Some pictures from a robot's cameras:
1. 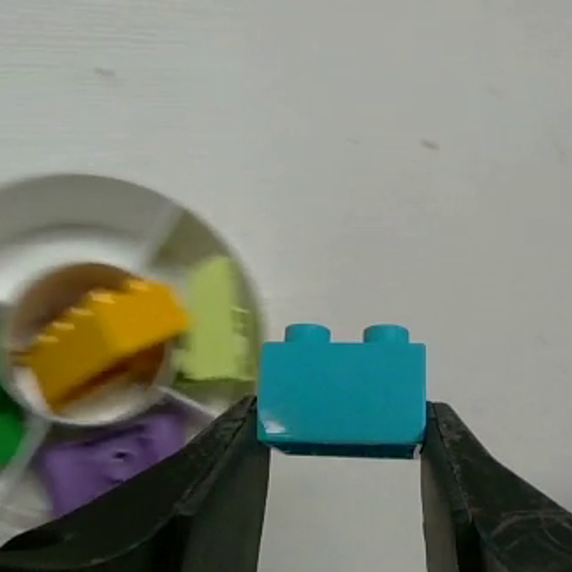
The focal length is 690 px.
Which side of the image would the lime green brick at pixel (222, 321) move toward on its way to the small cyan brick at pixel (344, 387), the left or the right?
right

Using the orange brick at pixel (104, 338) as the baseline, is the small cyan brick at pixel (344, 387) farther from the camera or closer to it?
closer

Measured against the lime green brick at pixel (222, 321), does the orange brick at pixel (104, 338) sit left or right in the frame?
left

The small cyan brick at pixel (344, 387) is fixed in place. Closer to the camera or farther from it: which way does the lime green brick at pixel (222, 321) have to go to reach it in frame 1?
closer

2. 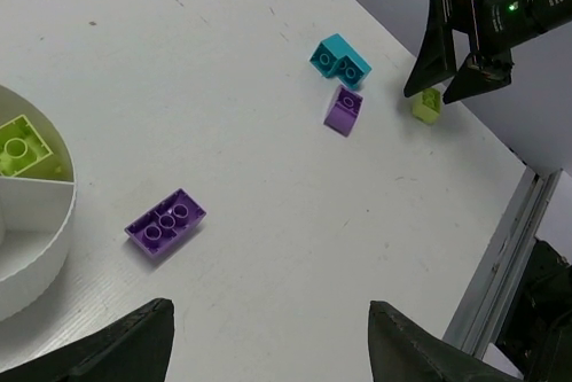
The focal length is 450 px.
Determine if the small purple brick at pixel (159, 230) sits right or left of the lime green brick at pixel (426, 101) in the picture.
left

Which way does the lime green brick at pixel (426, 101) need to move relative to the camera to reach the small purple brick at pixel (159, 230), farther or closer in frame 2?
closer

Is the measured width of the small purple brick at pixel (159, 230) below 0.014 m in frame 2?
no

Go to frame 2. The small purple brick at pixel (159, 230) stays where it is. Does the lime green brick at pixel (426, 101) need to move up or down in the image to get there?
down

